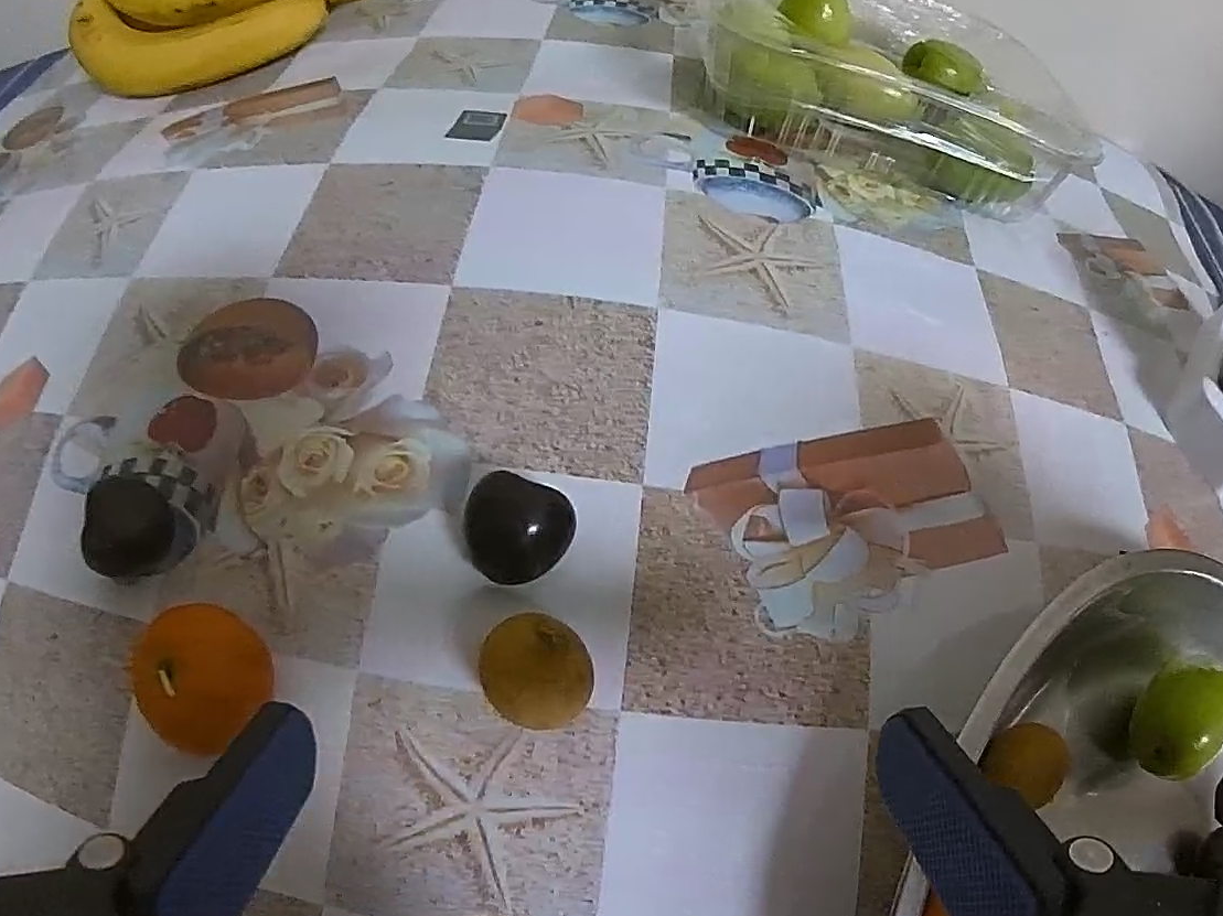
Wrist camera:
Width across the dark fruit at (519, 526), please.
26mm
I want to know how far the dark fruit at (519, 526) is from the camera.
155mm
